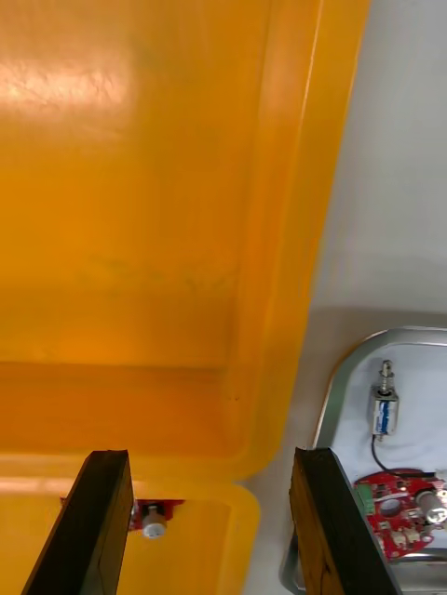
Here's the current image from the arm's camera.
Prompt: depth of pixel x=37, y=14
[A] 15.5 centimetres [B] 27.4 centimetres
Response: [A] 15.5 centimetres

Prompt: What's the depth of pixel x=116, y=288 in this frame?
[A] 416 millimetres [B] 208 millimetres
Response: [B] 208 millimetres

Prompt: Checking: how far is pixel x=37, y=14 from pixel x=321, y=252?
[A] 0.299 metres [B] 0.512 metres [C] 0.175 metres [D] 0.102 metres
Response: [C] 0.175 metres

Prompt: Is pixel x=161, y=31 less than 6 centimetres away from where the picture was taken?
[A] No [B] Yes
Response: [A] No

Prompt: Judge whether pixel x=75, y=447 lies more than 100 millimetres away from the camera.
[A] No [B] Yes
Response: [B] Yes

